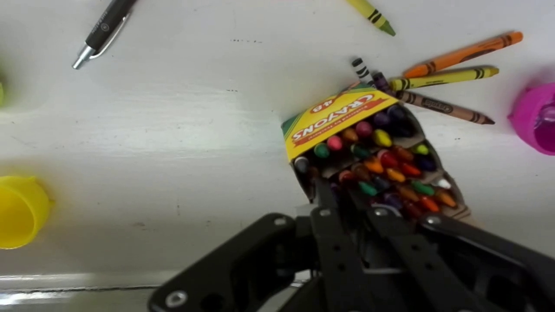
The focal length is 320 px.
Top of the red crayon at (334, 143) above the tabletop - 0.094 meters
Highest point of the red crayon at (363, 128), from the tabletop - 0.094 meters
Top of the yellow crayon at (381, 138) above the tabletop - 0.102 meters
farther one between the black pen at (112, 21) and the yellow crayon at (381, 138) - the black pen
